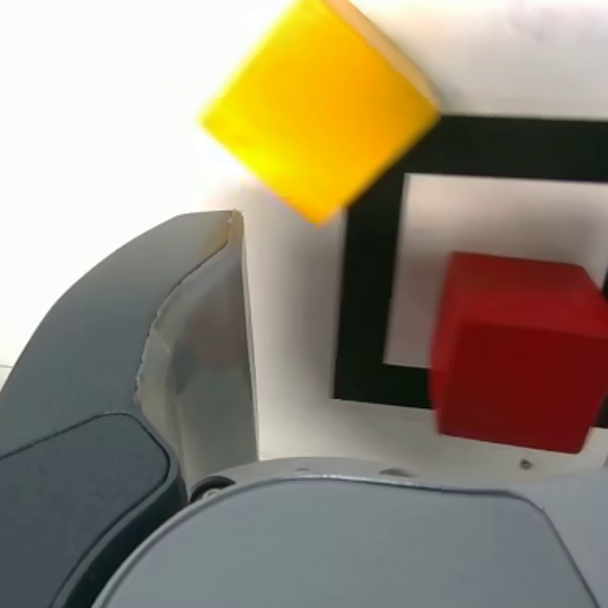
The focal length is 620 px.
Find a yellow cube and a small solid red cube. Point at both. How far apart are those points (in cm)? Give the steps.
Yellow cube: at (329, 104), depth ≈ 13.8 cm
Small solid red cube: at (528, 343), depth ≈ 15.6 cm
Offset across the image ≈ 7.8 cm
Depth offset = 15.6 - 13.8 = 1.8 cm
Total distance = √(offset across the image² + depth offset²) = √(7.8² + 1.8²) = 8.0 cm
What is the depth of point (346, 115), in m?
0.138
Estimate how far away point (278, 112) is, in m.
0.141
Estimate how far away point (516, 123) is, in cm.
16.9
